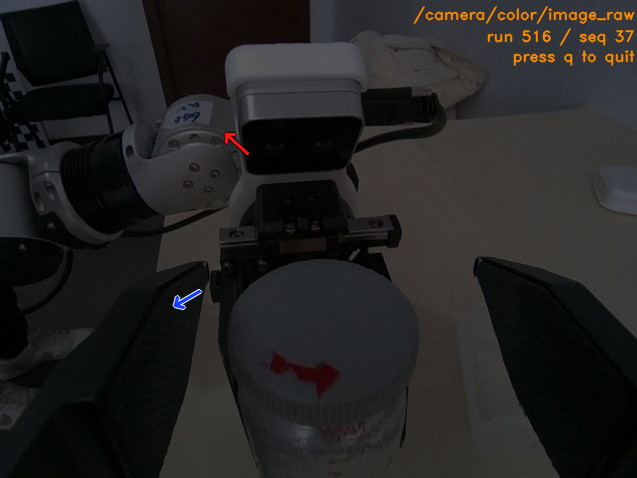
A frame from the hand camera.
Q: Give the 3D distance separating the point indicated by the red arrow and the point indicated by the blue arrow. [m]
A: 0.157 m
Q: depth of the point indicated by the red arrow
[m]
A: 0.219 m
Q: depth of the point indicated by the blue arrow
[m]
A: 0.080 m
